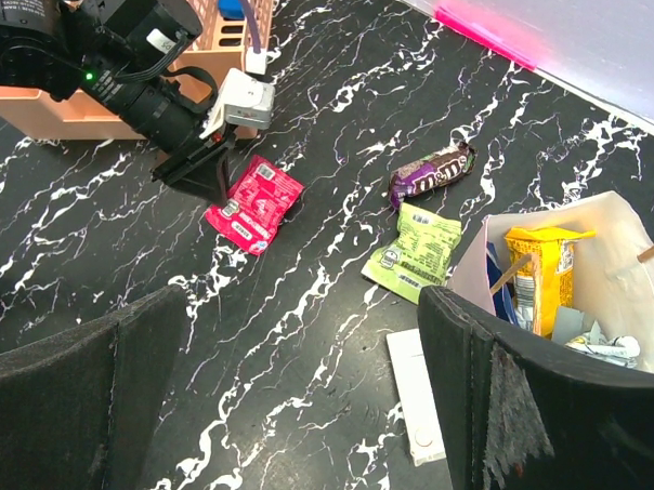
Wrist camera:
[INFO] the surface at 448,280 / the surface at 245,200 distance (m): 0.249
[INFO] distance camera to the surface at 408,266 (m): 0.463
[INFO] more distant of the surface at 640,101 / the surface at 354,24: surface at 354,24
[INFO] depth at the surface at 245,200 (m): 0.507
[INFO] the surface at 501,480 camera depth (m): 0.087
